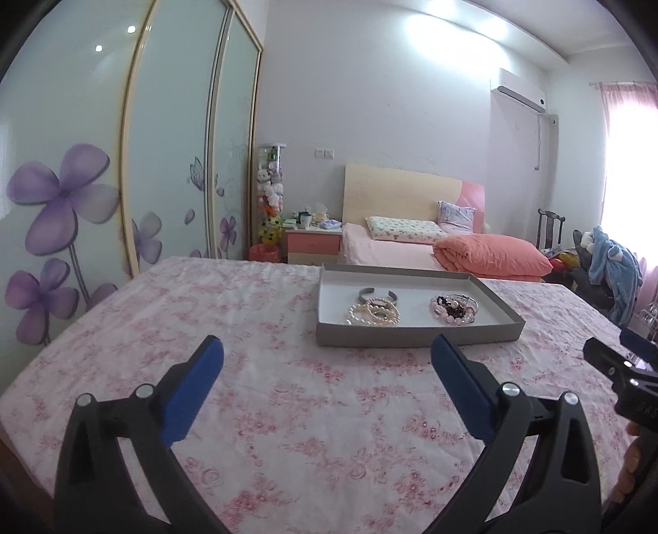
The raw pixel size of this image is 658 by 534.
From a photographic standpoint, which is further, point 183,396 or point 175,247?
point 175,247

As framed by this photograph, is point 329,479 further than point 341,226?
No

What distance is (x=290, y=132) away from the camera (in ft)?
6.835

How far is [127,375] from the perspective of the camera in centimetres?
20.1

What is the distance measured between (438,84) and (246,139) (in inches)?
77.45

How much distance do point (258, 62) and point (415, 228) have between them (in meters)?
2.155

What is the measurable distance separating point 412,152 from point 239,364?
2420mm

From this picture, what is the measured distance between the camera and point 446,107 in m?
1.959

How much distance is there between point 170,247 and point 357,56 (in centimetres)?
232.5

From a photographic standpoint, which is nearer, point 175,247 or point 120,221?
point 120,221

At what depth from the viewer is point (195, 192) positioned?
1.289 meters

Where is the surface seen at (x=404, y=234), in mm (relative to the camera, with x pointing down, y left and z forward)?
(-263, -594, 1899)

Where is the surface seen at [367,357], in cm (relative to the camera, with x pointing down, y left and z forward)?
(10.9, -4.8, 29.0)

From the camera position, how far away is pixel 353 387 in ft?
0.802

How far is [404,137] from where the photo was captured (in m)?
2.094

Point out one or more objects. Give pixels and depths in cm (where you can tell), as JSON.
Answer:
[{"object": "orange folded quilt", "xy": [494, 255], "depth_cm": 118.3}, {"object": "open silver cuff", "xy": [362, 294]}, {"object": "pink floral sheet", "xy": [255, 370], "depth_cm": 25.5}, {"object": "pink nightstand", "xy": [313, 242], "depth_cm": 209.0}]

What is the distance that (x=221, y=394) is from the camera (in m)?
0.215

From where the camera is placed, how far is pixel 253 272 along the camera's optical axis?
1.676 ft
